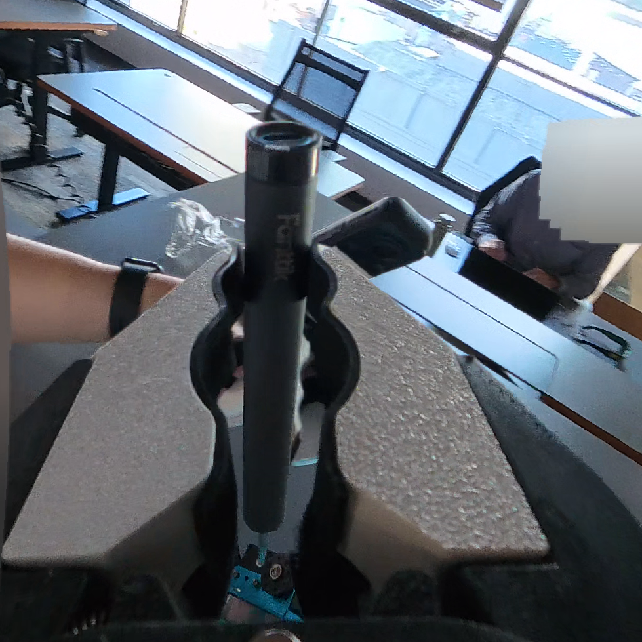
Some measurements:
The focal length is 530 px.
Operator: Work out how far the spot at column 160, row 342 is from the dark electric screwdriver @ column 274, row 322. I need it in m. Number only.
Robot: 0.05
Operator: The spot at column 557, row 450 further away than the dark electric screwdriver @ column 274, row 322? (yes/no)
Robot: no
Operator: Is the spot at column 597, row 31 or the spot at column 72, row 212 the nearer one?
Robot: spot at column 72, row 212
Operator: The spot at column 629, row 561 is it farther from camera than the spot at column 160, row 342? (yes/no)
Robot: no
Operator: How far does the camera sit from the spot at column 72, row 203 in m? Number only.
Robot: 2.51
Operator: Distance of the spot at column 79, row 181 from the lens in m? Number only.
Robot: 2.71
